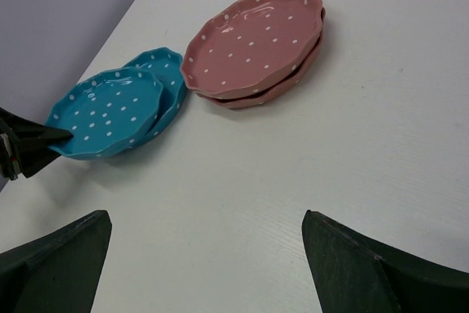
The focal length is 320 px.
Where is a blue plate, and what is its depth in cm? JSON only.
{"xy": [110, 111], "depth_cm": 52.0}
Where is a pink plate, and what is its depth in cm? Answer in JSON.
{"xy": [254, 43], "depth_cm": 42.4}
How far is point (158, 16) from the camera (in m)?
0.649
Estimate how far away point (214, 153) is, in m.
0.410
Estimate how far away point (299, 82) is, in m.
0.391
